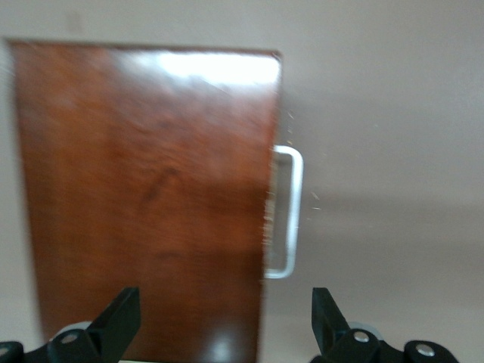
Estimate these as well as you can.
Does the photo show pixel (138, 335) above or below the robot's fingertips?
Pixel (138, 335) appears below the robot's fingertips in the photo.
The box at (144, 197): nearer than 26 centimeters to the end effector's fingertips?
yes
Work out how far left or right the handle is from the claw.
9.3 centimeters right, more or less.
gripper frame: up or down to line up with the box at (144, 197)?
You'd move up.
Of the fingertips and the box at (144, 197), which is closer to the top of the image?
The box at (144, 197) is nearer the top of the image than the fingertips.
